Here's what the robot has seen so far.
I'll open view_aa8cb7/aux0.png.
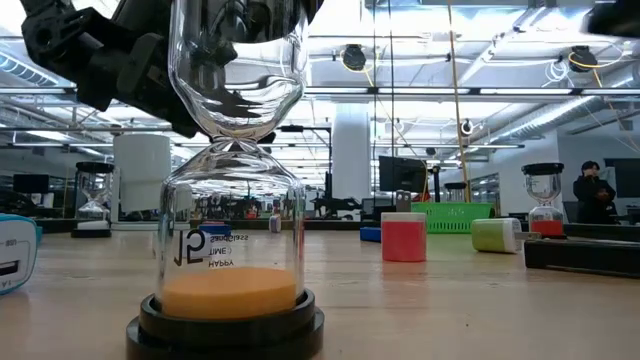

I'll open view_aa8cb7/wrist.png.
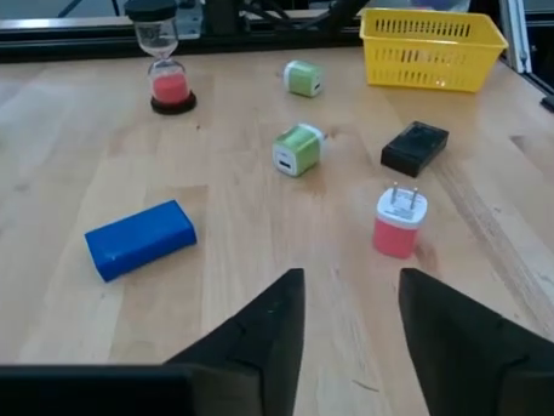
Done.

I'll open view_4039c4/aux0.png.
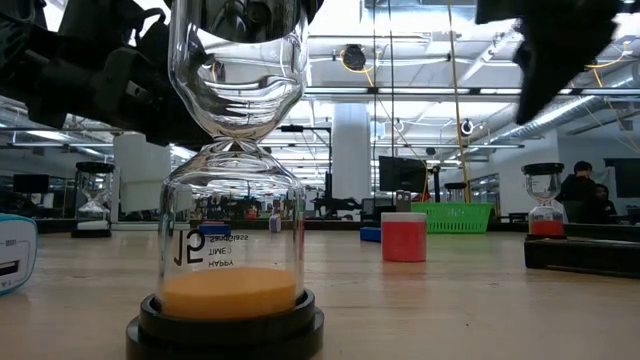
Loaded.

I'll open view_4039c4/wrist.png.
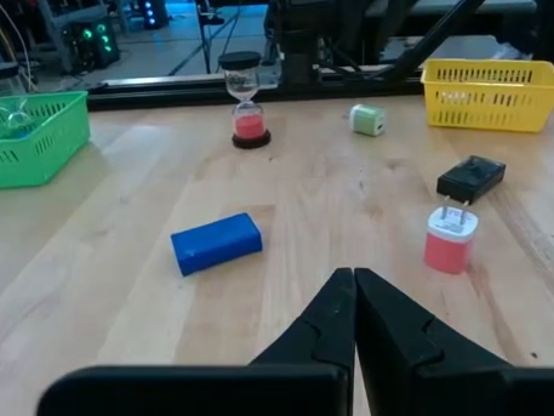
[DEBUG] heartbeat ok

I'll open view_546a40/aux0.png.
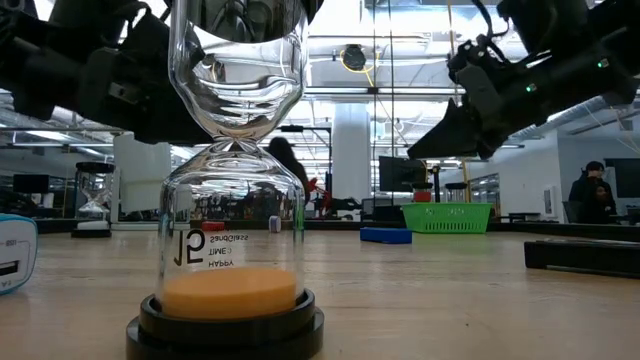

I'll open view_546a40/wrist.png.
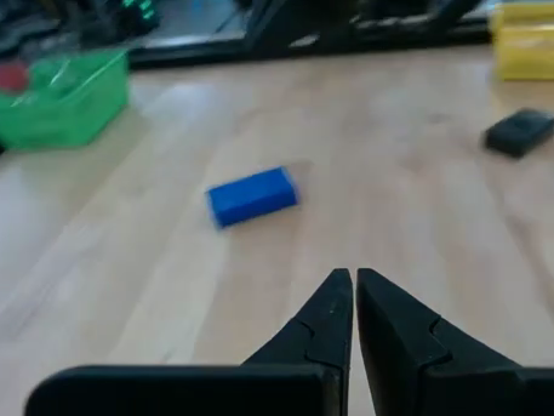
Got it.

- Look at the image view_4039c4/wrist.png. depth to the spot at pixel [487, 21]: 76.8 centimeters
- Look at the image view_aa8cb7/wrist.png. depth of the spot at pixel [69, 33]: 55.0 centimeters
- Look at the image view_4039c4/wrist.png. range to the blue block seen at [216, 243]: 29.1 centimeters
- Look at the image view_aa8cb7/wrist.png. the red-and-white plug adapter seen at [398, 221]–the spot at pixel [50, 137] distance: 33.1 centimeters
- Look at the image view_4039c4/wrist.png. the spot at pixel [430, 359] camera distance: 5.7 centimeters
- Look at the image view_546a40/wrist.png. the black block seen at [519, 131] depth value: 29.8 centimeters
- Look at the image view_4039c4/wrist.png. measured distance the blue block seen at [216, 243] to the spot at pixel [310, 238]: 7.3 centimeters
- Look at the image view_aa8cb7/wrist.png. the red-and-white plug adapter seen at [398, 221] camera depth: 23.6 centimeters
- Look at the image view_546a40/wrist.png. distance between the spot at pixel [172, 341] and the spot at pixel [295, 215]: 12.0 centimeters
